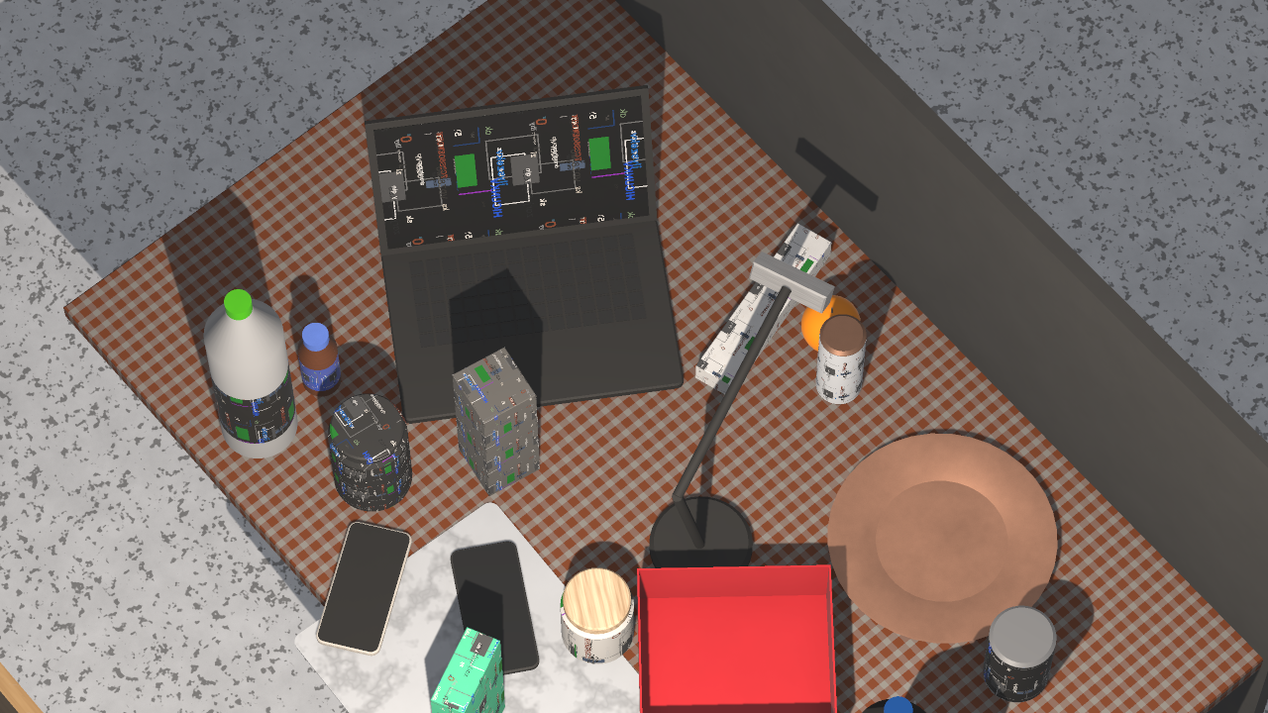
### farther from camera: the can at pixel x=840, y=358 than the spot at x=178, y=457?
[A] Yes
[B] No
B

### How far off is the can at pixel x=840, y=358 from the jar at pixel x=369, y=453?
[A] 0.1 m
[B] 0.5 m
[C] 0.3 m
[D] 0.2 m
B

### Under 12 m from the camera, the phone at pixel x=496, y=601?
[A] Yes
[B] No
A

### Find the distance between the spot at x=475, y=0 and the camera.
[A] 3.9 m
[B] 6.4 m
B

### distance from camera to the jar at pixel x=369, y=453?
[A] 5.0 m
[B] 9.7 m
A

